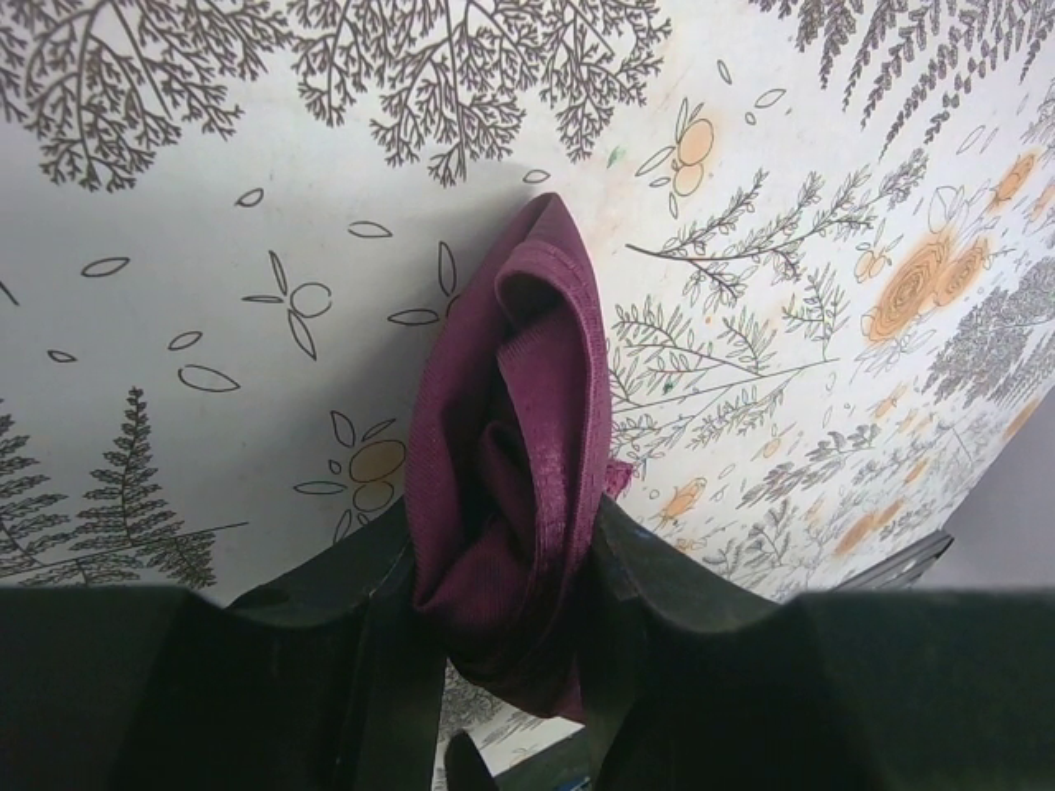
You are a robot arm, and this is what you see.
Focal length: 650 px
How wide does the cloth measure (inches)?
roughly 1.3 inches

What's the depth to the cloth (inches)?
I'd say 4.4 inches.

Length of the cloth (longest side) (inches)?
3.4 inches end to end.

